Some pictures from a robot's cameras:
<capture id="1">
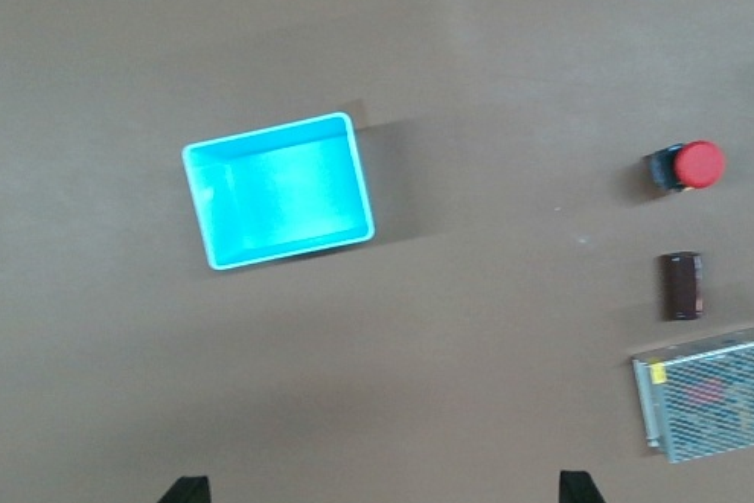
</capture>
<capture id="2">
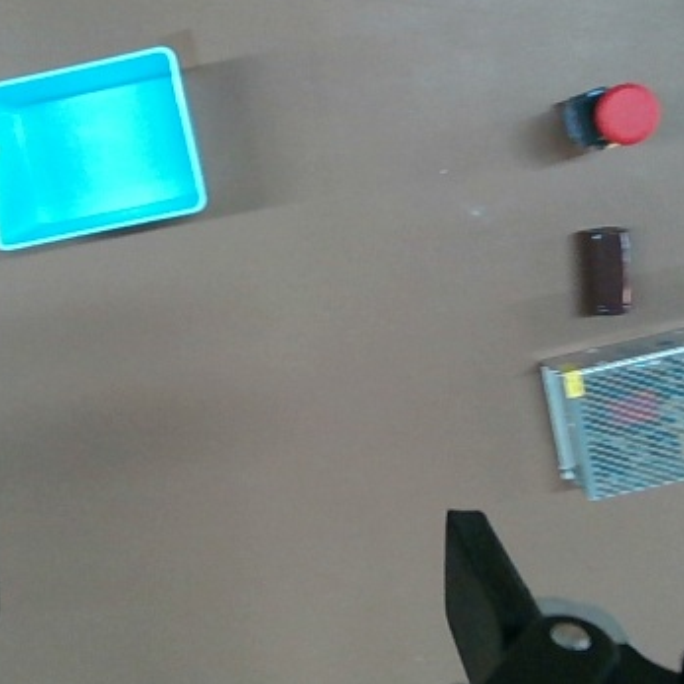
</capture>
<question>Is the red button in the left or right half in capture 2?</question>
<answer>Right</answer>
